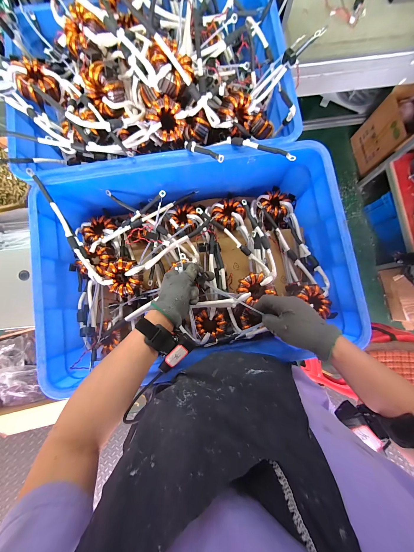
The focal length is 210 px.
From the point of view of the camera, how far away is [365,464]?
0.594 feet

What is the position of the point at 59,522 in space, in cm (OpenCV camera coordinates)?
(-12.8, 21.4, 18.1)

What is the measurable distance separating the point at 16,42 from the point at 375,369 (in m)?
0.933

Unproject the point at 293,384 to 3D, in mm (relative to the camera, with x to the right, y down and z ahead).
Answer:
(109, 137, 263)

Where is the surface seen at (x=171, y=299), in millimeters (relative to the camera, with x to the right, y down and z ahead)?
(-60, 40, 354)

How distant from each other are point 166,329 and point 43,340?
0.772ft

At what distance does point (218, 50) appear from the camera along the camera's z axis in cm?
43.6

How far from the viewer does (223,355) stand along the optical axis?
34.0cm

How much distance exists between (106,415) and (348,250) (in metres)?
0.485

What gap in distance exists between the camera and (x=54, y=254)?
0.443 meters

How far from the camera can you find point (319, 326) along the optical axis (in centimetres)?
30.7

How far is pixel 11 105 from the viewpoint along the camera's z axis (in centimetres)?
44.4

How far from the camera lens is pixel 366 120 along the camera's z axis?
53.45 inches

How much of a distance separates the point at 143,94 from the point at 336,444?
63.5 cm

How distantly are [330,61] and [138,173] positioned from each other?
790 mm

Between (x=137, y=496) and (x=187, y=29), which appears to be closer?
(x=137, y=496)

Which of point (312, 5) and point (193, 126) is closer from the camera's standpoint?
point (193, 126)

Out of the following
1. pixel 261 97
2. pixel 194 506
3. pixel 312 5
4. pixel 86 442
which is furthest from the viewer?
pixel 312 5

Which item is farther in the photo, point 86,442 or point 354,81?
point 354,81

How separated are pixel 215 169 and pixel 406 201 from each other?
1.361m

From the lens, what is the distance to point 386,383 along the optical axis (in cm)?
27.0

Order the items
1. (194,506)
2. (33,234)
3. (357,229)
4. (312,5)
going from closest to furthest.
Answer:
(194,506), (33,234), (312,5), (357,229)

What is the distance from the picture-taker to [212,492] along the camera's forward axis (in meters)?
0.139
